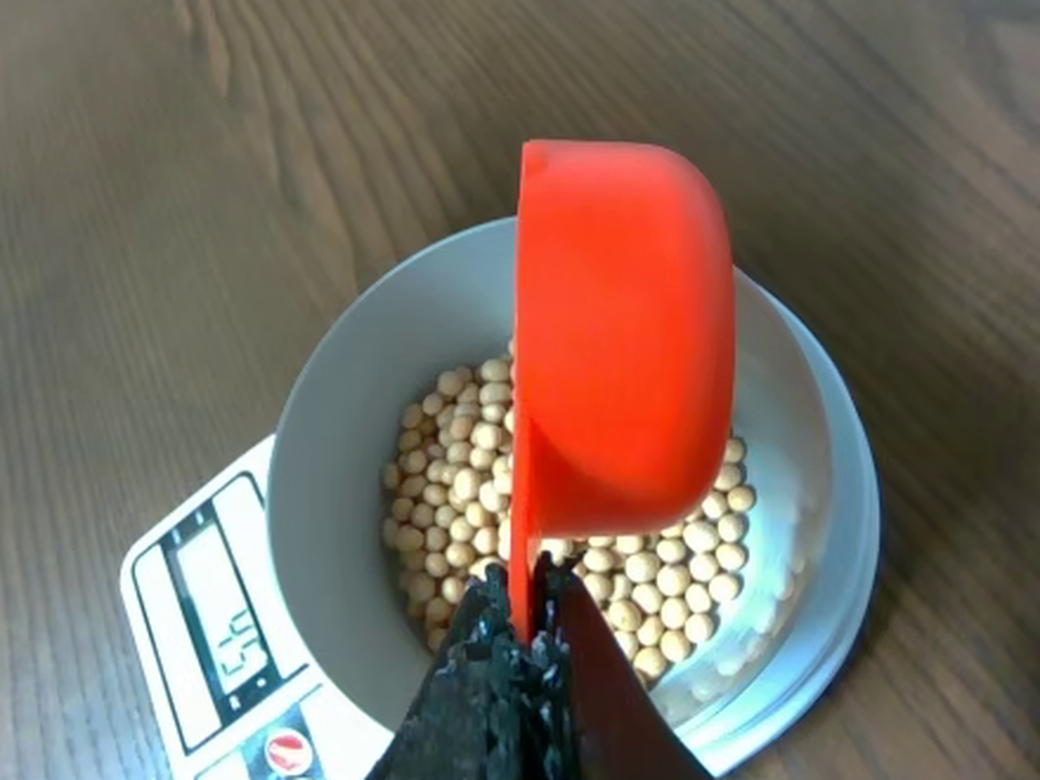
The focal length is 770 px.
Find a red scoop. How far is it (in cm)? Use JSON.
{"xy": [622, 244], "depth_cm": 9.6}
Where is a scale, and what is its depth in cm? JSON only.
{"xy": [265, 736], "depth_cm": 21.7}
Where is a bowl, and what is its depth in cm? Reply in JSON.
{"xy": [424, 325], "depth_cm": 20.0}
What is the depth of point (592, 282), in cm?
9.4
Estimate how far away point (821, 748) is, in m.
0.194
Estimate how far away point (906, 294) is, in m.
0.237
